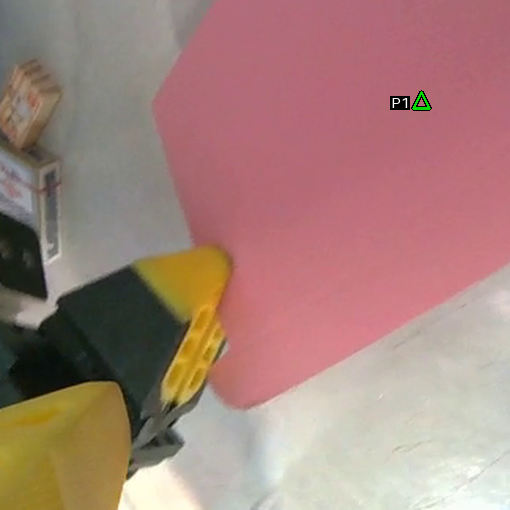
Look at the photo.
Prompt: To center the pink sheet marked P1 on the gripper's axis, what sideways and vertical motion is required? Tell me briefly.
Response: Approximately 0.025 meters to the right and 0.009 meters up.

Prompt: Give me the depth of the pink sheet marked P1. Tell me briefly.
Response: About 0.194 meters from the camera.

